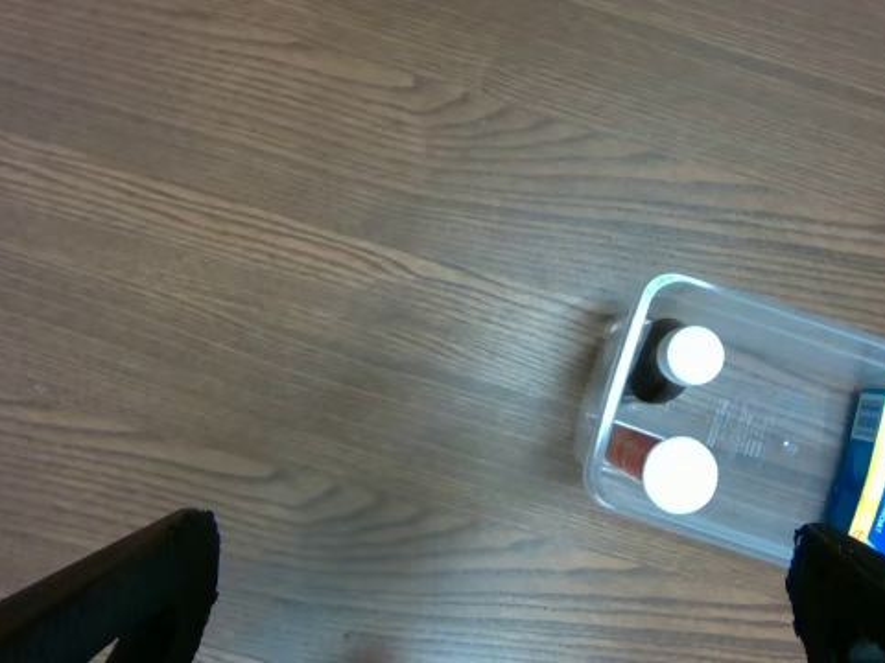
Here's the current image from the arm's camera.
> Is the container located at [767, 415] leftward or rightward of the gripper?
Right
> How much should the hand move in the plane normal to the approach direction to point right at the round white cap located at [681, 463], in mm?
82mm right / 101mm down
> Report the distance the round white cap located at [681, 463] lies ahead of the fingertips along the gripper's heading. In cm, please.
14.8cm
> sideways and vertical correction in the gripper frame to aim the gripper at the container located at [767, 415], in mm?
188mm right / 166mm down
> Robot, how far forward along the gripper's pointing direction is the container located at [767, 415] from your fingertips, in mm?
284mm
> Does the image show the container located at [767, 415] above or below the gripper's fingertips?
Above
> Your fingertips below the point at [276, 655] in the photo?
No
